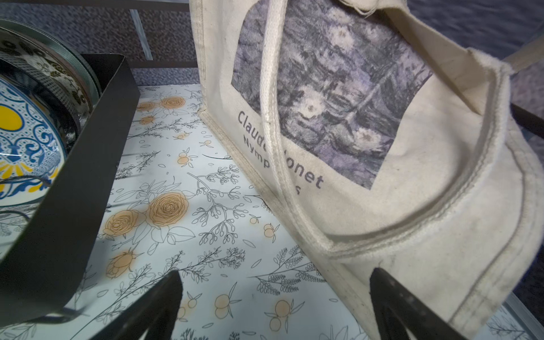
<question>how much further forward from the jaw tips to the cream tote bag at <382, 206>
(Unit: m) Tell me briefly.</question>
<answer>About 0.048 m, forward only.</answer>
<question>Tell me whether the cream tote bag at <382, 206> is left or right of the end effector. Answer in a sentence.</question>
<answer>That's right.</answer>
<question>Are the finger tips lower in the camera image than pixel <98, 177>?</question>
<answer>Yes.</answer>
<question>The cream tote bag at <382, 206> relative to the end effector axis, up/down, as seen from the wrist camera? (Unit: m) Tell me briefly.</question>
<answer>Approximately 0.007 m up.</answer>
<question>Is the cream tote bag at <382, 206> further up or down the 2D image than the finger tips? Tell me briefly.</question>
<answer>The cream tote bag at <382, 206> is further up in the 2D image.</answer>
